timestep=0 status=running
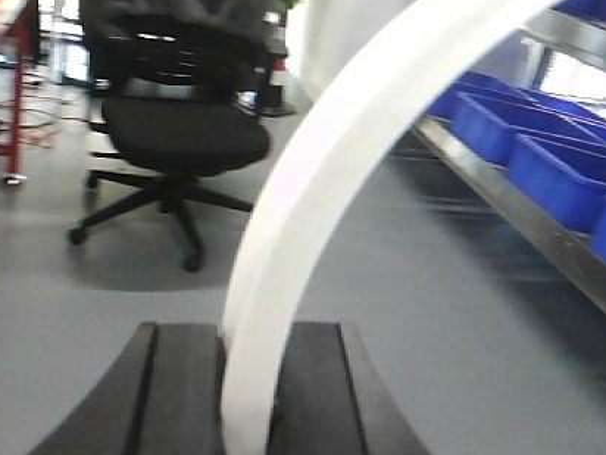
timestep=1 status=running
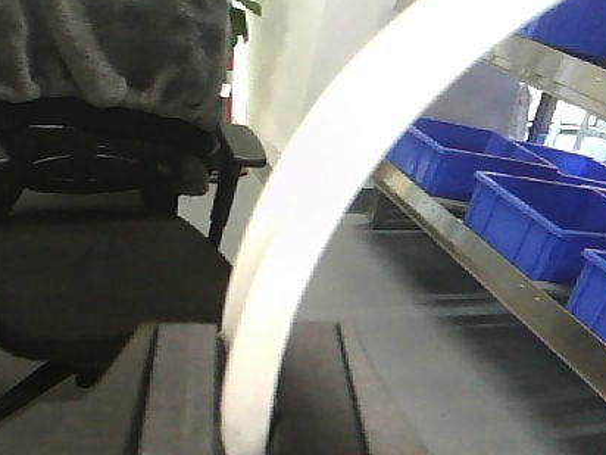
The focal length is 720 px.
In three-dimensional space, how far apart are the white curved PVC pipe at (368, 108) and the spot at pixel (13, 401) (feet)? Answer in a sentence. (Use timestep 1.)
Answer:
That's roughly 5.0 feet.
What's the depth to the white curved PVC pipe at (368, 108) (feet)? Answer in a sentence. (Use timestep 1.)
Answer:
Its depth is about 0.3 feet.
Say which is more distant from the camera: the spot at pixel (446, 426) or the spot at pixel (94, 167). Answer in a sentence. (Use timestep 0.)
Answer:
I think the spot at pixel (94, 167).
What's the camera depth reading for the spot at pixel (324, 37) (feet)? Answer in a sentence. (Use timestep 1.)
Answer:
It's roughly 7.9 feet from the lens.
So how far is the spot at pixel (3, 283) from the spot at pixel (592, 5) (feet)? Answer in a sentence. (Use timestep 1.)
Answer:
That's roughly 4.9 feet.
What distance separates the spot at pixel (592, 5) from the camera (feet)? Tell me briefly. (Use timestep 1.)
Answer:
About 6.2 feet.
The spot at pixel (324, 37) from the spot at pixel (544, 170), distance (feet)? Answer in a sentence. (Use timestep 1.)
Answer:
That's roughly 2.6 feet.
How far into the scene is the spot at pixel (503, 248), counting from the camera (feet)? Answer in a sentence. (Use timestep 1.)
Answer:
Its depth is about 6.5 feet.
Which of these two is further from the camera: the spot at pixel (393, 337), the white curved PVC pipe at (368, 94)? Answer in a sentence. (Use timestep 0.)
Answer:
That's the spot at pixel (393, 337).
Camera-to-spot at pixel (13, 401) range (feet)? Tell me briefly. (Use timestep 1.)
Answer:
Estimated at 4.8 feet.
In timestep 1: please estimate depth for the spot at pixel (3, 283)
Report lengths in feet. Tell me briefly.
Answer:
Depth: 4.3 feet.
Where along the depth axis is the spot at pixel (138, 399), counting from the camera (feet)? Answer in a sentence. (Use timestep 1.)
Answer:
Its depth is about 0.3 feet.
